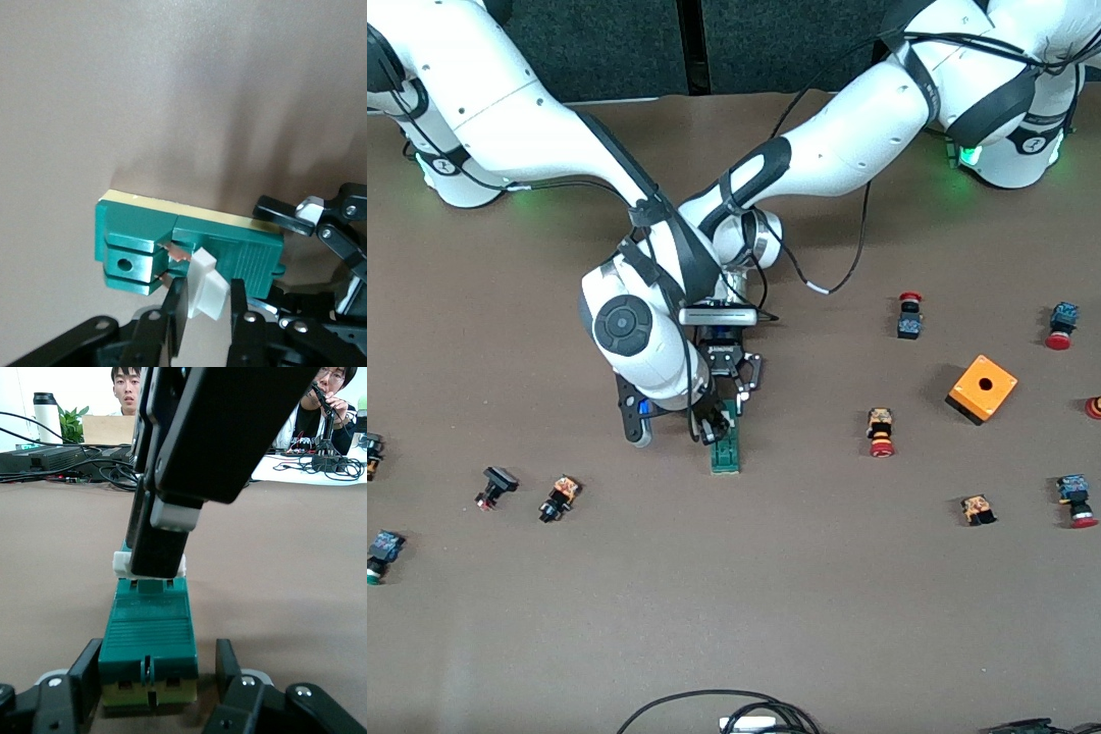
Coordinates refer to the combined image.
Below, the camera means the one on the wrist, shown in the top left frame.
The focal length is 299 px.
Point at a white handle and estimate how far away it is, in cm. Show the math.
Location: (206, 288)
Edge pixels: (208, 252), (208, 315)
Span in pixels = 315 - 252 = 63 px
Physical span: about 3.4 cm
Distance from the camera = focal length * physical span / span in pixels = 299 * 3.4 / 63 = 16.1 cm
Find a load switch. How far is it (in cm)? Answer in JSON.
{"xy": [147, 234], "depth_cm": 16.4}
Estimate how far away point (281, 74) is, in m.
0.17
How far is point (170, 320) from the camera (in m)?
0.12
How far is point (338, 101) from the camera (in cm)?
17.2
